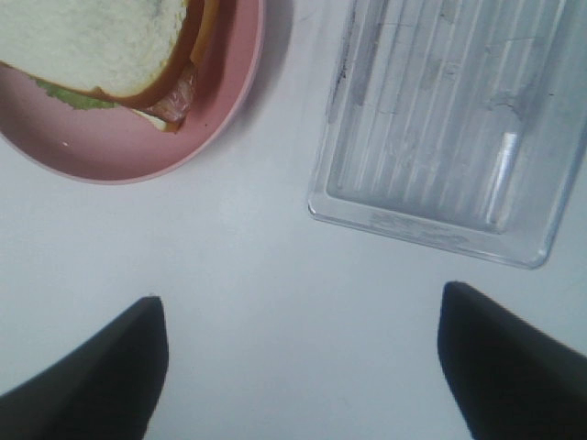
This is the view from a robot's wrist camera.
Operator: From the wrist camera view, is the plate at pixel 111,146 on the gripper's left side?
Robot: yes
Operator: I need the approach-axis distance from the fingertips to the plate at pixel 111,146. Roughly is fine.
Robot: about 0.20 m
